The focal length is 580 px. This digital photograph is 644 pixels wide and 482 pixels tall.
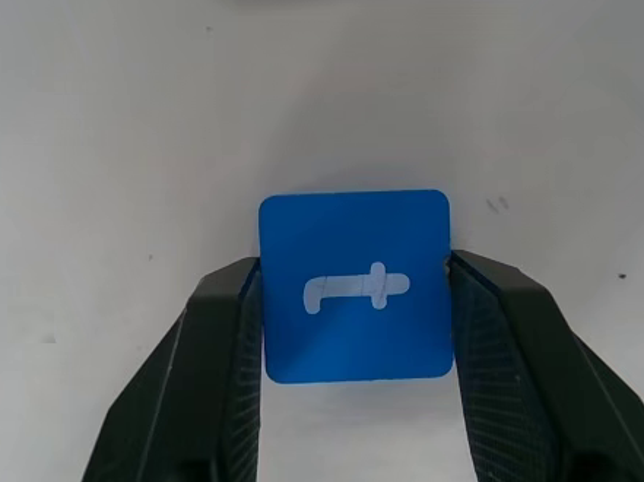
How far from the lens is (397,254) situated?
0.094 metres

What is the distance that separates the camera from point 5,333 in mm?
109

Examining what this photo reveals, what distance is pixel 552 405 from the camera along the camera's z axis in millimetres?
61

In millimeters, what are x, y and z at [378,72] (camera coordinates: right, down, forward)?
(10, -31, 104)

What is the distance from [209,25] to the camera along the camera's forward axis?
0.338 ft

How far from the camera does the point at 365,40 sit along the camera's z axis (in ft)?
0.338

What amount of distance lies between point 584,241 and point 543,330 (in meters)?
0.045

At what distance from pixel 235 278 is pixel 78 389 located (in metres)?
0.047

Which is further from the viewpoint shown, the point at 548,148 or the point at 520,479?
the point at 548,148

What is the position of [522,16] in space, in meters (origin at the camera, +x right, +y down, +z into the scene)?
(0.036, -0.041, 0.103)

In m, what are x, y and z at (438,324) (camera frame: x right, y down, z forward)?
(0.019, 0.014, 0.094)

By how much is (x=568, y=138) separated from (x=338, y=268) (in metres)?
0.050

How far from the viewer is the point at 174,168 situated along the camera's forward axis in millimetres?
106

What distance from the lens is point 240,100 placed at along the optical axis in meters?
0.105

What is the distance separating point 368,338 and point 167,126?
0.173 feet

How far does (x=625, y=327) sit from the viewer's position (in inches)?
4.22

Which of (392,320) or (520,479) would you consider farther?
(392,320)

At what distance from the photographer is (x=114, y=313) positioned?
108 mm

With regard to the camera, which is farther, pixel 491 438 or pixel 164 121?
pixel 164 121

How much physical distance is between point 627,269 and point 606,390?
5.1 cm
